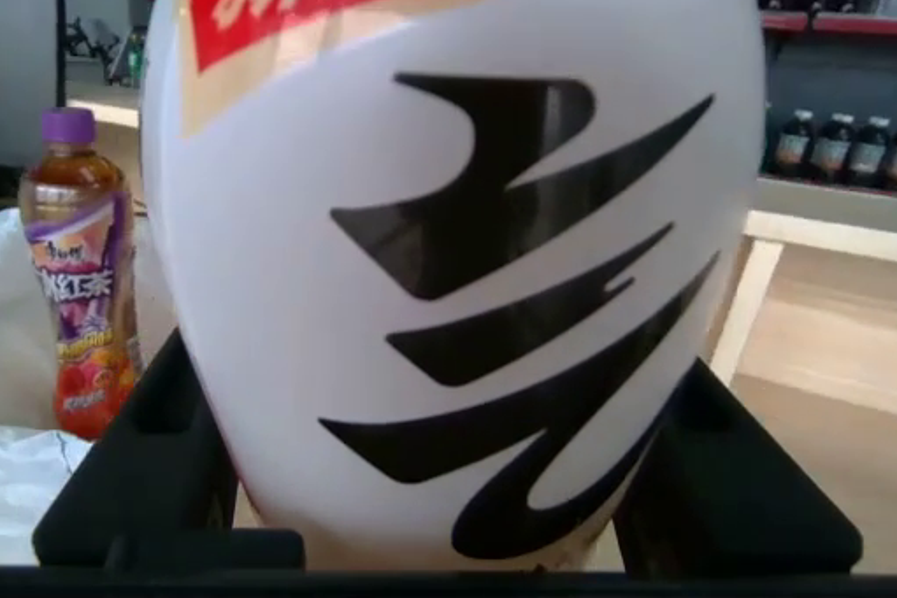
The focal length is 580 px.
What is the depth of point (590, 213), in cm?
5.4
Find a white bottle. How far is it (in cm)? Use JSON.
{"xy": [452, 142], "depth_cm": 5.0}
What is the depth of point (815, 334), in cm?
49.3
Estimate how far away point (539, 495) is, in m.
0.070
